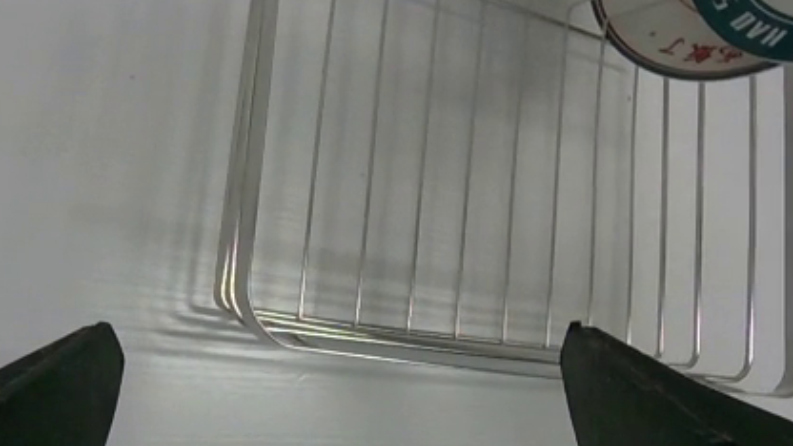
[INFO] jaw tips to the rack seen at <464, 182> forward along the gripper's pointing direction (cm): 22.2
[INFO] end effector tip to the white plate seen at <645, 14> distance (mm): 335
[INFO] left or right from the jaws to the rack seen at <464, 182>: right
